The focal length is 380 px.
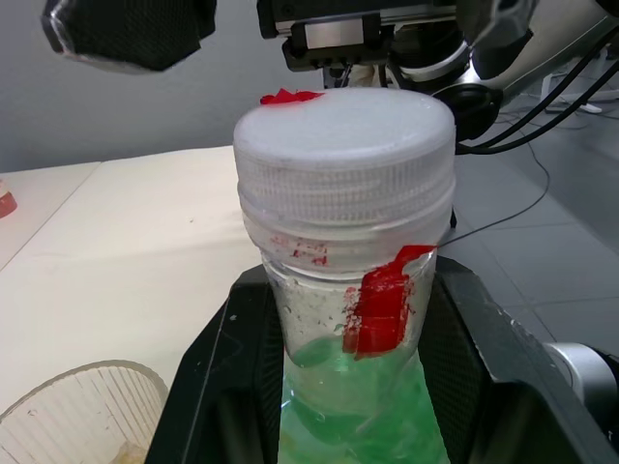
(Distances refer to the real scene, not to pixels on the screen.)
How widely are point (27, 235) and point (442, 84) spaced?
467 mm

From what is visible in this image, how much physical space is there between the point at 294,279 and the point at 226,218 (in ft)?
1.223

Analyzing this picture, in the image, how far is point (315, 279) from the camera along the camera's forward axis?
6.2 cm

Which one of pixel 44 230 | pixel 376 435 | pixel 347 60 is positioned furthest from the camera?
pixel 44 230

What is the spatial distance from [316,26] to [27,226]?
48.8 centimetres

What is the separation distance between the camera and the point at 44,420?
0.486ft

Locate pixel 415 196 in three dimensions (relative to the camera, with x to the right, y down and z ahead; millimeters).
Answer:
(15, -5, 56)

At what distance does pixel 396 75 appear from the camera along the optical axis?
285 mm

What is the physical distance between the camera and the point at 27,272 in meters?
0.373

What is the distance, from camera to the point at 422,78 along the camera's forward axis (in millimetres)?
279

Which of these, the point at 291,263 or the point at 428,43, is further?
the point at 428,43

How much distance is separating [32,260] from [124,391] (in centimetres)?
31.3

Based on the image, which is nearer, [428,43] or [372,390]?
[372,390]

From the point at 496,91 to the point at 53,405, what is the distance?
328 mm

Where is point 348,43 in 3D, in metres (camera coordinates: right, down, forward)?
(0.011, -0.054, 0.108)

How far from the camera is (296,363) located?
7.7 cm

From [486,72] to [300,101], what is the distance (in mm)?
260

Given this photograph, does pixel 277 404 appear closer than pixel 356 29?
Yes

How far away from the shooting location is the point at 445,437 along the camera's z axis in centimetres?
6.8

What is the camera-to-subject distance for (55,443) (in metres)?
0.151

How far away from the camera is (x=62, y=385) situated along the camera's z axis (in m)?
0.153

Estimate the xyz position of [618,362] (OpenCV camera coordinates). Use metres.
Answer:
(0.276, 0.118, 0.335)

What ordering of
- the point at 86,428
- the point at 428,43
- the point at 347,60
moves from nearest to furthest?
1. the point at 347,60
2. the point at 86,428
3. the point at 428,43
